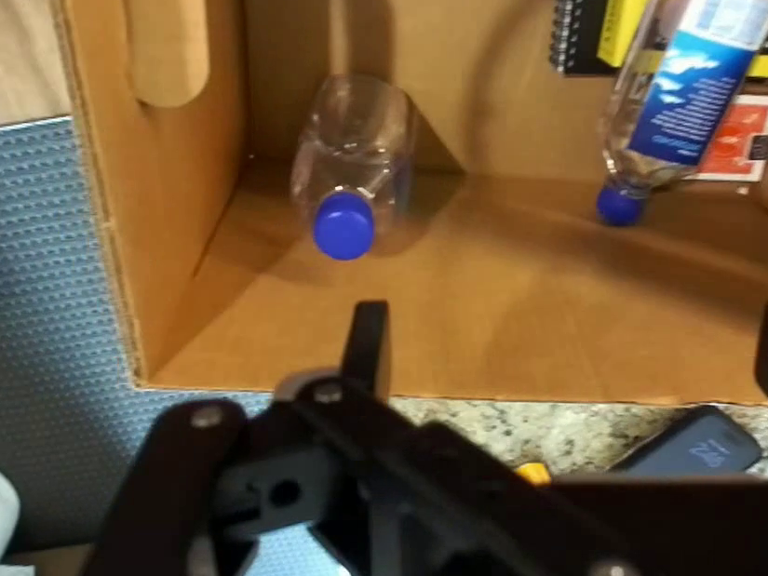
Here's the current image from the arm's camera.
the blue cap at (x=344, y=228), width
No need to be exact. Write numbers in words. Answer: three centimetres
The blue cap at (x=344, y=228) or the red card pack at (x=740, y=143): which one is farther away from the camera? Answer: the red card pack
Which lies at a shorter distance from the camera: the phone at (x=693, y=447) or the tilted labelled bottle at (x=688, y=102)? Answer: the tilted labelled bottle
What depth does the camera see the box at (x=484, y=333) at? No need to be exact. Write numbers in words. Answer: thirty-three centimetres
